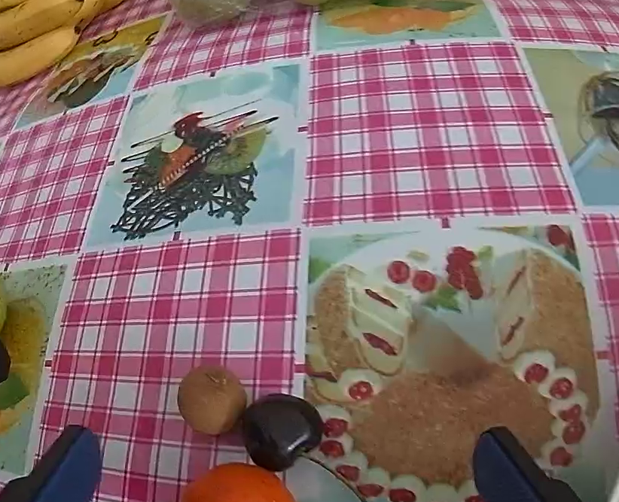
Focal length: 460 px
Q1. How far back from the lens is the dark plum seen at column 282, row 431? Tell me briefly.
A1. Looks like 14.0 centimetres.

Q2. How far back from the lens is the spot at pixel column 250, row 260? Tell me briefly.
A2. Looks like 19.6 centimetres.

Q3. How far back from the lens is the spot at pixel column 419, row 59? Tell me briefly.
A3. Looks like 23.9 centimetres.

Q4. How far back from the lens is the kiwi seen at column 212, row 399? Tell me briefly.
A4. Looks like 14.7 centimetres.

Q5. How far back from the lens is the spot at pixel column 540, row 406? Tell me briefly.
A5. Looks like 14.1 centimetres.

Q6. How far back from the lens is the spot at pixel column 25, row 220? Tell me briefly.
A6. Looks like 25.1 centimetres.

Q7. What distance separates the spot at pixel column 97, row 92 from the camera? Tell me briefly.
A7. Roughly 29.7 centimetres.

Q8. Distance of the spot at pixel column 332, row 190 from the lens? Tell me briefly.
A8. Maybe 20.7 centimetres.

